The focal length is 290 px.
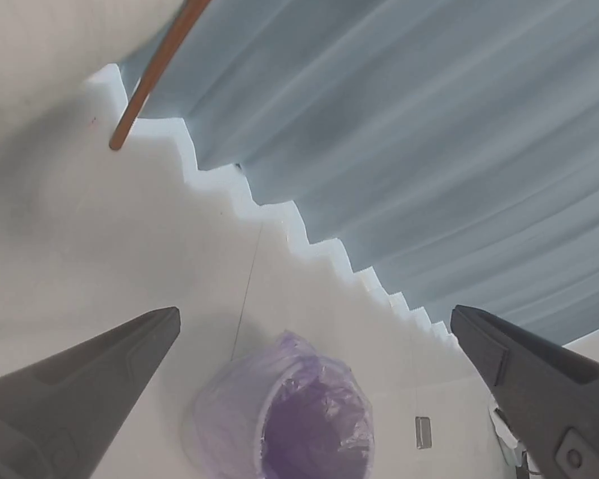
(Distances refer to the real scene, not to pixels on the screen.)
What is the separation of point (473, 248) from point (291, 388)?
743 millimetres

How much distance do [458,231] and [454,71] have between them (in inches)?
21.69

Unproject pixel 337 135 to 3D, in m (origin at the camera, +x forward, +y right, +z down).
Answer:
(0.568, 0.078, -0.212)

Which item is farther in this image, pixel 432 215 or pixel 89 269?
pixel 432 215

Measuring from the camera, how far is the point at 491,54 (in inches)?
14.44

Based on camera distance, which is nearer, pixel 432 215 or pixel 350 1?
pixel 350 1

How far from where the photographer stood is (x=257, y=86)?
1.705 ft

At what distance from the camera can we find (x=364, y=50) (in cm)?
46.3

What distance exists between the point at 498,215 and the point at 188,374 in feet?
2.854

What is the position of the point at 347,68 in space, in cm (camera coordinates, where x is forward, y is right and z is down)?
(50.6, 9.7, -33.5)

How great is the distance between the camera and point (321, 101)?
0.567m

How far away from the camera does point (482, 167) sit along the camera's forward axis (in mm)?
673

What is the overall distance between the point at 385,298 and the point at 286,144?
0.768 meters

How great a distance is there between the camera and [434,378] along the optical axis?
3.907 feet

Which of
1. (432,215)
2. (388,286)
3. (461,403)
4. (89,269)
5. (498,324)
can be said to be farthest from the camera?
(461,403)

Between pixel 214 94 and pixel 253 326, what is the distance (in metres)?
0.528

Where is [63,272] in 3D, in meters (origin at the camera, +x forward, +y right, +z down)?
(0.401, -0.376, 0.072)

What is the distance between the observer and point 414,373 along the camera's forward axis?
109.1 centimetres

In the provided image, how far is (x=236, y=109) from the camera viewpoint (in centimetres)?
55.8

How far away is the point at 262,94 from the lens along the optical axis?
50.4 centimetres

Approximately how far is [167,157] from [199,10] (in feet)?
1.296

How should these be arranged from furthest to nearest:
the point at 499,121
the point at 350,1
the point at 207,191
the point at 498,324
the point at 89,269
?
the point at 207,191
the point at 499,121
the point at 89,269
the point at 350,1
the point at 498,324
